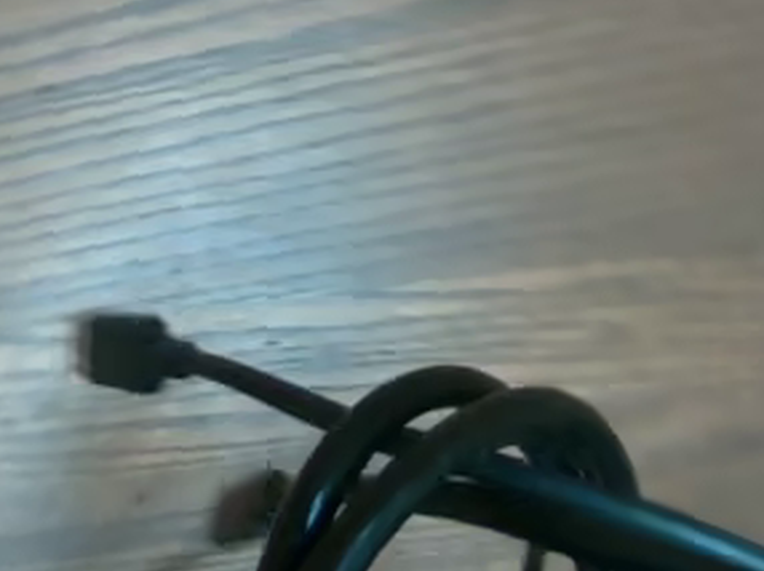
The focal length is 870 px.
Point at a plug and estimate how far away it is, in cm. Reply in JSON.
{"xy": [134, 353], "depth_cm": 31.6}
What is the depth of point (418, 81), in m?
0.333
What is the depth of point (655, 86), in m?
0.347
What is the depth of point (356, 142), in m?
0.329
